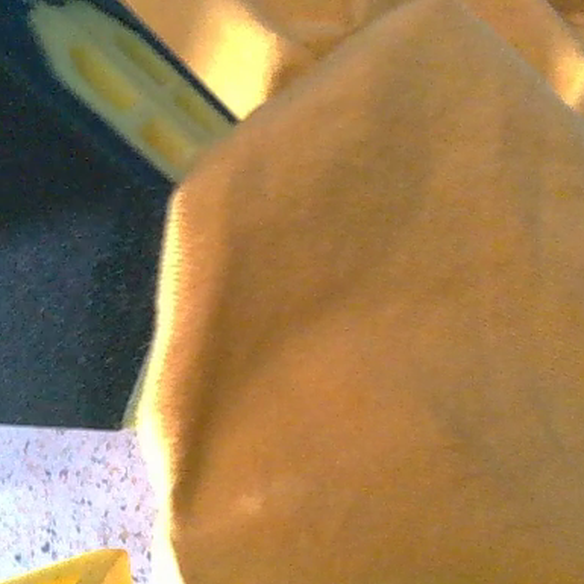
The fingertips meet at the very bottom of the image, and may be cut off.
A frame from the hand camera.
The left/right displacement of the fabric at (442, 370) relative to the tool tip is 0.8 in right.
